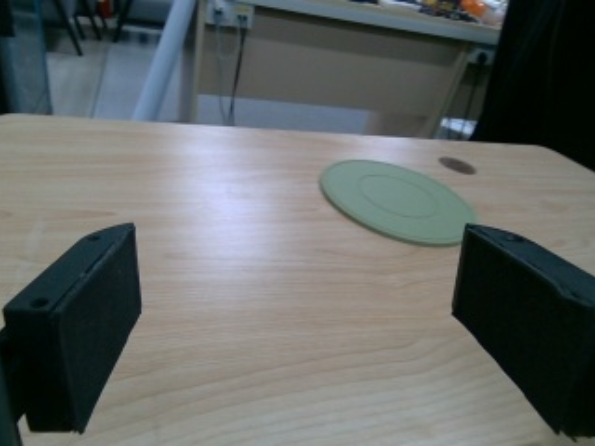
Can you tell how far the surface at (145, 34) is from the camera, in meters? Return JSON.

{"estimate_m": 3.472}

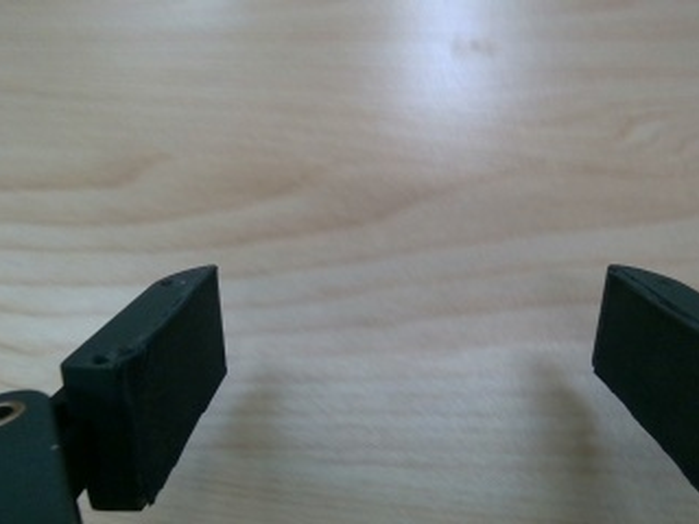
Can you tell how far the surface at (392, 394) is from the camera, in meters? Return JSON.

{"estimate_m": 0.110}

